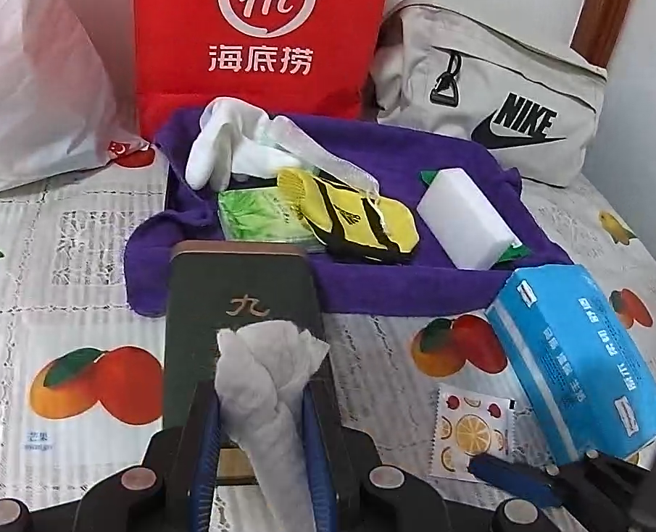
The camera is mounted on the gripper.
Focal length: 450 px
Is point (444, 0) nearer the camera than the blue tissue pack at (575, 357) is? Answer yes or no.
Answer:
no
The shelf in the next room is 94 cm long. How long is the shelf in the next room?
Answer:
The shelf in the next room is 94 cm long.
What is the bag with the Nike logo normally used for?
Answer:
It is normally used for carrying personal belongings.
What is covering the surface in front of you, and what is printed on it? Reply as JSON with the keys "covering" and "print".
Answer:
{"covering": "tablecloth", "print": "fruit"}
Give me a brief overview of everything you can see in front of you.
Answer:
Your gripper is holding a crumpled white tissue above a dark green box on a fruit-patterned tablecloth. Behind it, a purple cloth holds a white glove, a green packet, a yellow and black item and a white block, with a blue package and a small fruit-printed packet to the right. A white plastic bag, a red bag with white lettering and a pale Nike bag stand at the back.
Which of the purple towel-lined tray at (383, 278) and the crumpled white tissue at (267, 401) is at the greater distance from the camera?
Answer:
the purple towel-lined tray
